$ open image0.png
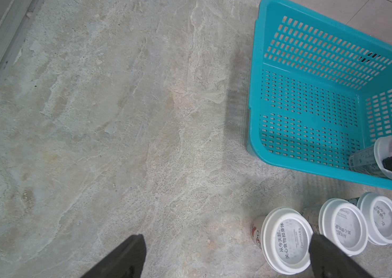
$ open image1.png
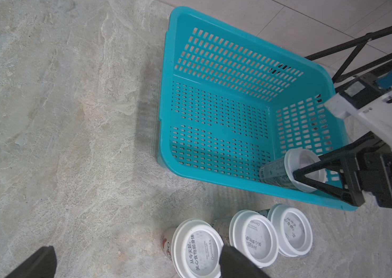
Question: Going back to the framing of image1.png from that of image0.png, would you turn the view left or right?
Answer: Right

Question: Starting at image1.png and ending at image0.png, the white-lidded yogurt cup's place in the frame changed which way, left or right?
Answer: Right

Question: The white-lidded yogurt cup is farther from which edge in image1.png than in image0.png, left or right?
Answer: Right

